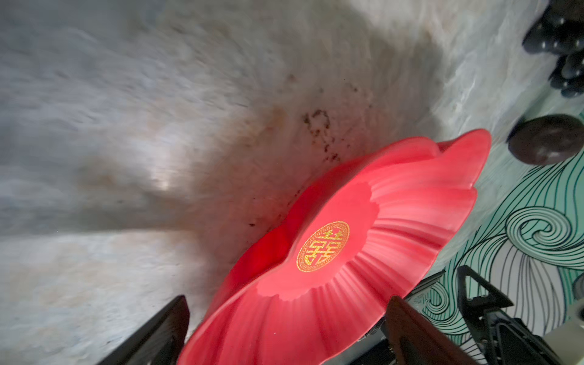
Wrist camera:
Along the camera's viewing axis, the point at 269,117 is 10.3 cm out.
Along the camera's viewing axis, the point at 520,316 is 53.1 cm out.
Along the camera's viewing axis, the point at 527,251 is 52.3 cm out.
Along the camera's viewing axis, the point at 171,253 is 11.7 cm out.
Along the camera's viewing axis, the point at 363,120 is 13.5 cm out.
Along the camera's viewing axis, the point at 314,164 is 13.5 cm out.
